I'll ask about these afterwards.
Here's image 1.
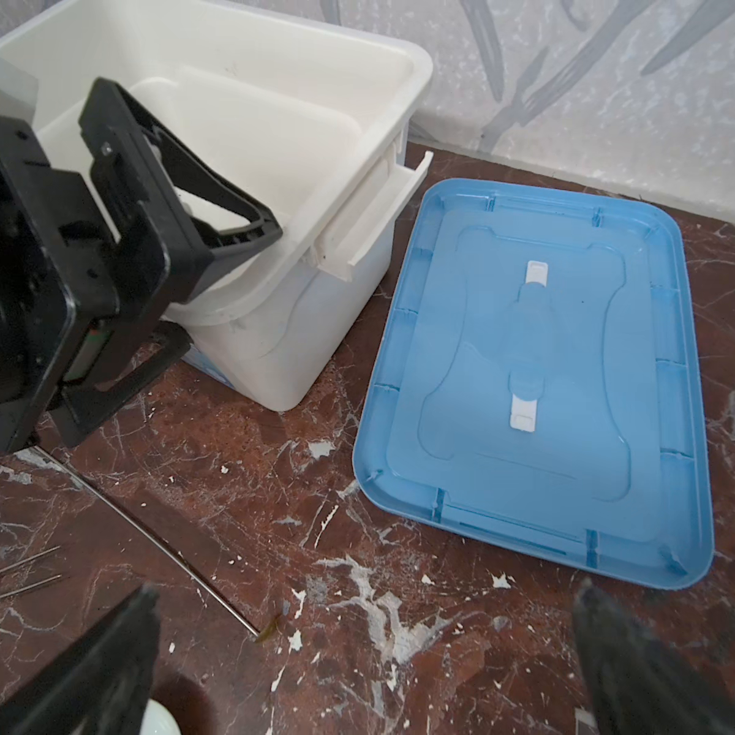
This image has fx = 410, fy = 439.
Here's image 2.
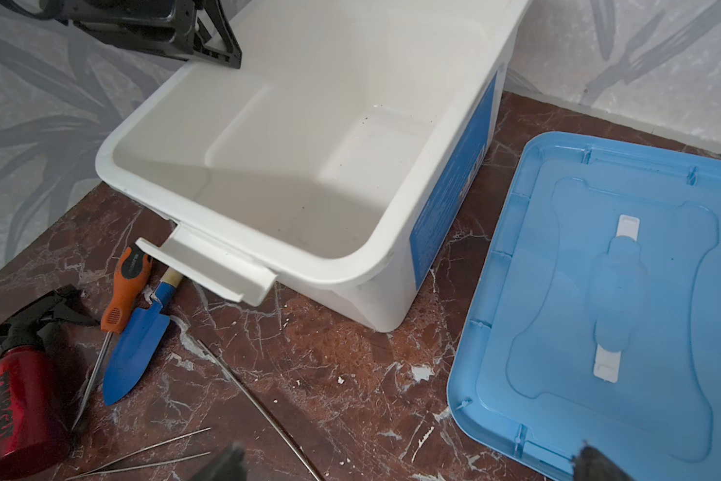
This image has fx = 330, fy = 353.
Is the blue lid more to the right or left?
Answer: Right
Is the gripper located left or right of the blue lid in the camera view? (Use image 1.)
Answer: Left
